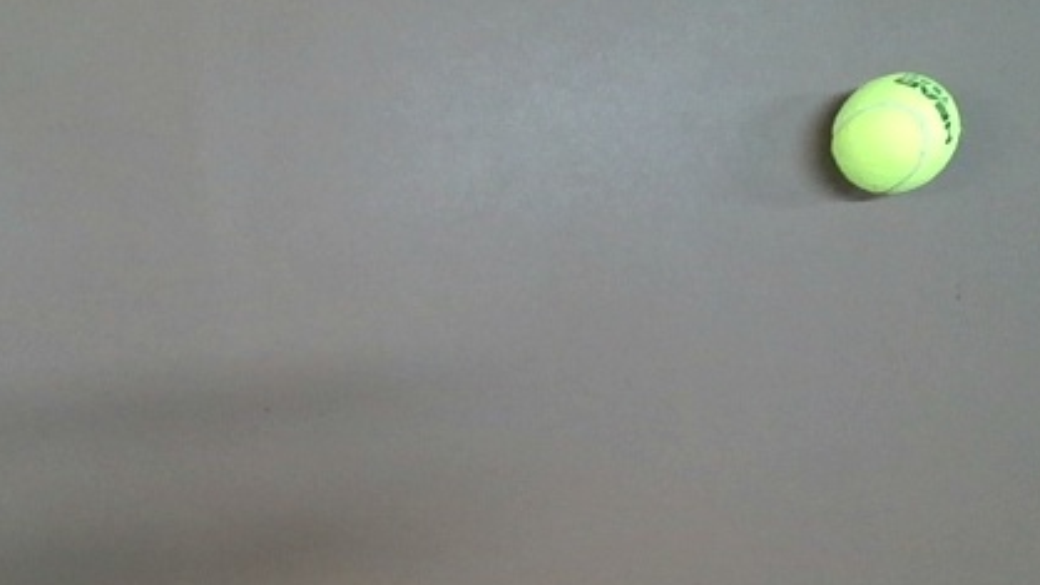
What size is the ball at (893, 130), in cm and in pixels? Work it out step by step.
True size ≈ 6.6 cm
Opposite edges: (855, 92), (937, 175)
Size in pixels = sqrt((937 - 855)^2 + (175 - 92)^2) = 117 px
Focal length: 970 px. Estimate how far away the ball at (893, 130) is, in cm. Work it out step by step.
Depth = focal length * true size / size in pixels = 970 * 6.6 / 117 = 54.7 cm
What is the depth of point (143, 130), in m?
0.595
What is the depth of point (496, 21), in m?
0.576
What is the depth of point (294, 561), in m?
0.655
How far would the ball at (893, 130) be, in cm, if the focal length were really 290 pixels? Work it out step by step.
Depth = focal length * true size / size in pixels = 290 * 6.6 / 117 = 16.4 cm
